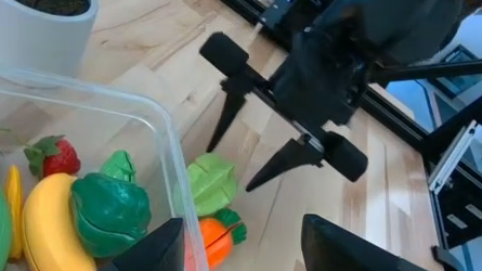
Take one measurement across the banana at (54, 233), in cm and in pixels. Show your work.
Actual span ≈ 3.1 cm
Edges: (22, 242), (74, 229)
Apparent span = √((74 - 22)² + (242 - 229)²) = 54 px
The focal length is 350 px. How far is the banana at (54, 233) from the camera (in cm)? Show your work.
Distance from the camera = focal length × actual span / apparent span = 350 × 3.1 / 54 = 20.1 cm
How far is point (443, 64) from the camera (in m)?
0.612
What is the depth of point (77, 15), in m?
0.288
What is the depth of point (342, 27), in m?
0.280
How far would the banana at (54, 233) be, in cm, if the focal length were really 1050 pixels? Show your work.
Distance from the camera = focal length × actual span / apparent span = 1050 × 3.1 / 54 = 60.3 cm
